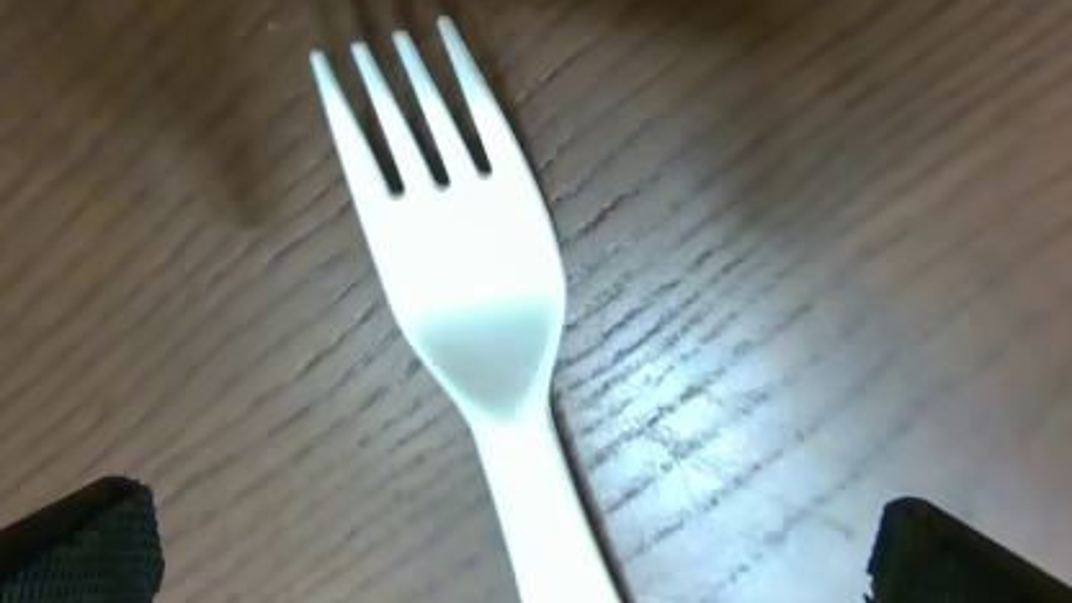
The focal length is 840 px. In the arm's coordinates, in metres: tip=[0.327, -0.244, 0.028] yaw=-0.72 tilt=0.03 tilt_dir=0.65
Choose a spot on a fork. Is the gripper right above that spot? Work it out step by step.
Fork: pixel (459, 235)
Where the gripper would land: (506, 393)
Gap right in the image ≈ -0.007 m
Gap up in the image ≈ 0.026 m
Image right, in the arm's axes = (cos(yaw), sin(yaw)) = (cos(-0.72), sin(-0.72)) = (0.752, -0.659)
Image up, in the arm's axes = (-sin(yaw), cos(yaw)) = (0.659, 0.752)
Move = gap right × image right + gap up × image up = -0.007 × (0.752, -0.659) + 0.026 × (0.659, 0.752) = (0.012, 0.024) m
New position = tip + move = (0.327, -0.244) + (0.012, 0.024) = (0.339, -0.220) m
Length of the move = √(0.012² + 0.024²) = 0.027 m
Lined up (within 0.02 m)? 0.027 ≥ 0.02, so no
